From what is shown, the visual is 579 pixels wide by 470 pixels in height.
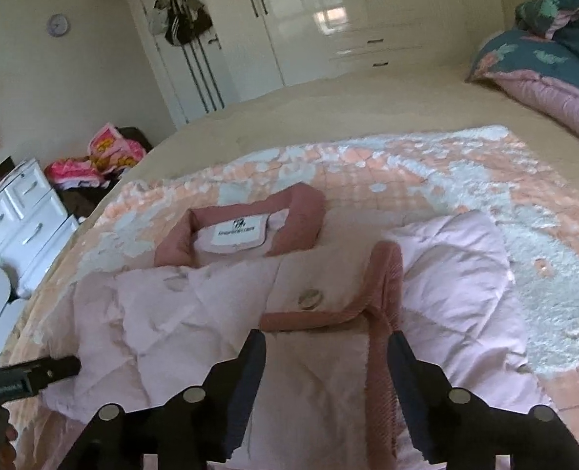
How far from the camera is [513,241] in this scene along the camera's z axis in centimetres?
25.2

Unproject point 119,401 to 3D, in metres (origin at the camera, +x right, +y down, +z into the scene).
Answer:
(-0.132, 0.118, 0.172)

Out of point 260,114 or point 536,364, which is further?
point 260,114

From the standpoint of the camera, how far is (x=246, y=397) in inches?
3.22

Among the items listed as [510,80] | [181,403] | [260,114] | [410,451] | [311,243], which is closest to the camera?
[181,403]

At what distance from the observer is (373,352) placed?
0.143m

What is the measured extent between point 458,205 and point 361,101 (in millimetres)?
658

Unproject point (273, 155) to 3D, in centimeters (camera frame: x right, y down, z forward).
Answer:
(-3.4, -15.8, 58.2)

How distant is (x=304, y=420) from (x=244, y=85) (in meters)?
2.596

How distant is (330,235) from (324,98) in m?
0.852

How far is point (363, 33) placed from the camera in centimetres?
191.0

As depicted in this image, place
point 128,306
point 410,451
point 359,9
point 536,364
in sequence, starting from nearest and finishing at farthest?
point 410,451 < point 536,364 < point 128,306 < point 359,9

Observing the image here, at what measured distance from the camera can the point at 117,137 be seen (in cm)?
187.6

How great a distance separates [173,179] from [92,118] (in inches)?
76.38

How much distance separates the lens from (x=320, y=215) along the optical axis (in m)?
0.327

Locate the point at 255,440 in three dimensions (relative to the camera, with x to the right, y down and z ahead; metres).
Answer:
(-0.023, 0.115, 0.141)

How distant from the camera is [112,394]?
7.00 inches

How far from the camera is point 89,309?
26.8 cm

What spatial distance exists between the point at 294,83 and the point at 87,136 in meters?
1.711

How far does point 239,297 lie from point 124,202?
1.884 feet

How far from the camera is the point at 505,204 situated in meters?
0.299

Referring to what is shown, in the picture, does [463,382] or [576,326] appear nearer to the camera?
[463,382]

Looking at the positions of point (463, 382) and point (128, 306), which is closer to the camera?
point (463, 382)
